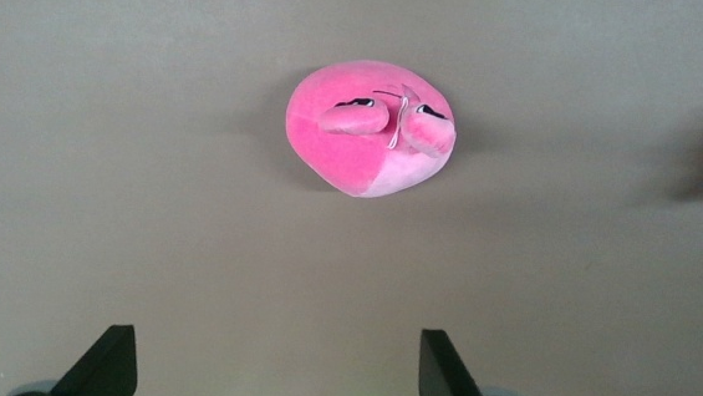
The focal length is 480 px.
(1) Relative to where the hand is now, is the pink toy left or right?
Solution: right
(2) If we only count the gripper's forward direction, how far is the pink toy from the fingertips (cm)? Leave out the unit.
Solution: 25.9
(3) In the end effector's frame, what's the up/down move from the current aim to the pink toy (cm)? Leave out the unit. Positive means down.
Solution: -8.4
